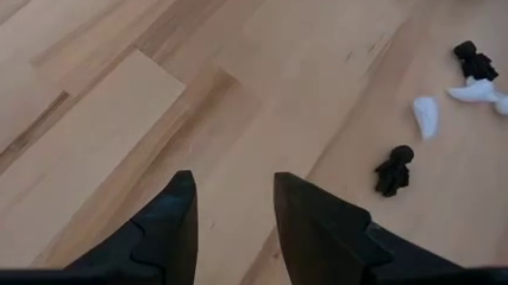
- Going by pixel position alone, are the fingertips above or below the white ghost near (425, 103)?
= below
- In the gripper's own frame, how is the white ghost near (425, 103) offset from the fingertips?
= 5.5 inches right, 0.8 inches down, 6.2 inches forward
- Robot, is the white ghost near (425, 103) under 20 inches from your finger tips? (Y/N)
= Y
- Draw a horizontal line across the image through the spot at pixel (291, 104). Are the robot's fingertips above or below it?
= below
